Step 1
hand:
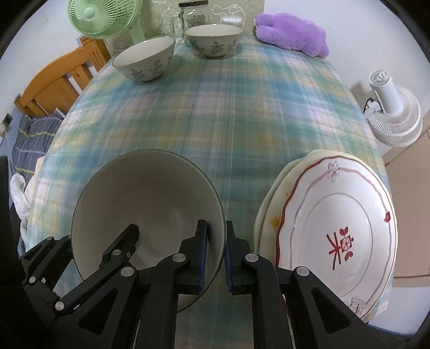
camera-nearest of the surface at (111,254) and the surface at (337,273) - the surface at (111,254)
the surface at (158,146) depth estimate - 20.5 cm
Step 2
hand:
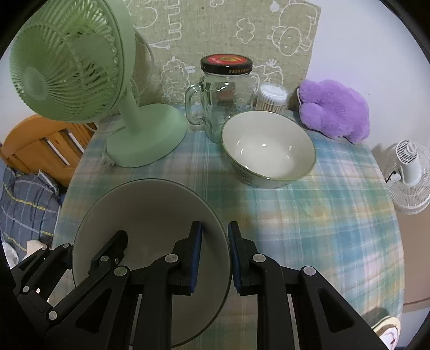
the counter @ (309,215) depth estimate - 20.8 cm
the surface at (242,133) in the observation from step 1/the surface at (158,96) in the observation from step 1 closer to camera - the surface at (242,133) in the observation from step 1
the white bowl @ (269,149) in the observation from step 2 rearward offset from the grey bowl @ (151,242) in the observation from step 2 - 8.5 cm
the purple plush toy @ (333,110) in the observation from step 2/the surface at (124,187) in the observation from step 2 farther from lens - the purple plush toy @ (333,110) in the observation from step 2
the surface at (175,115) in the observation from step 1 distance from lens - 22.3 cm
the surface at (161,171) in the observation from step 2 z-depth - 25.2 cm
